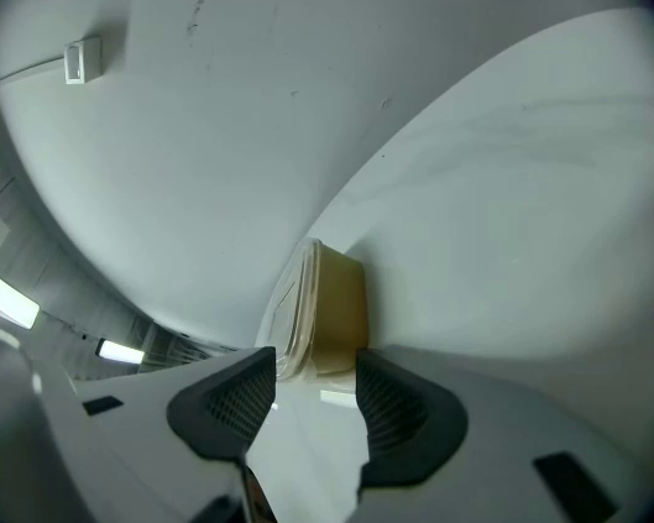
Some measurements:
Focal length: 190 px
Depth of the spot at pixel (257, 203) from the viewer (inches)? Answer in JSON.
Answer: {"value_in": 15.3}
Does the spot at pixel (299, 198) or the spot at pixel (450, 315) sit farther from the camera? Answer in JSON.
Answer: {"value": "spot at pixel (299, 198)"}
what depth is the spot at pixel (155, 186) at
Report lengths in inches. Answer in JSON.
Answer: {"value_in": 13.5}
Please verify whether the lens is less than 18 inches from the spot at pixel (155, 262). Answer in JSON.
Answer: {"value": false}
